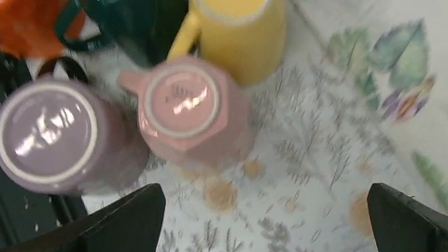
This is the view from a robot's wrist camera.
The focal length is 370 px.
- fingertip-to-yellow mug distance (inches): 5.7
